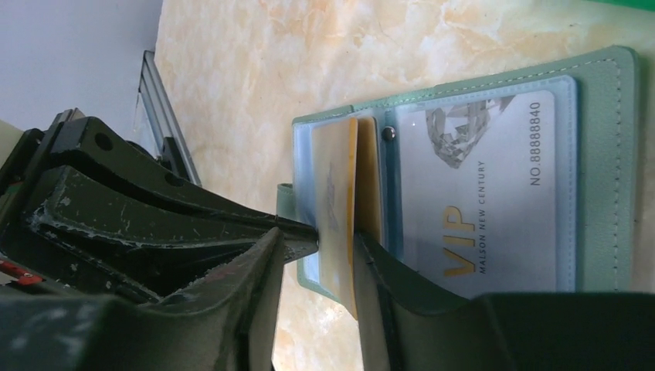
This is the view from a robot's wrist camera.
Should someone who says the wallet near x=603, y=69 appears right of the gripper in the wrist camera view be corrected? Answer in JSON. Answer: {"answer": "no"}
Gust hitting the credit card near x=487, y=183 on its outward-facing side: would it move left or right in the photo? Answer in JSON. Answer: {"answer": "left"}
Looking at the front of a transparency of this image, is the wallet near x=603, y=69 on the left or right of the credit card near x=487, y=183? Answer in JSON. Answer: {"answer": "right"}
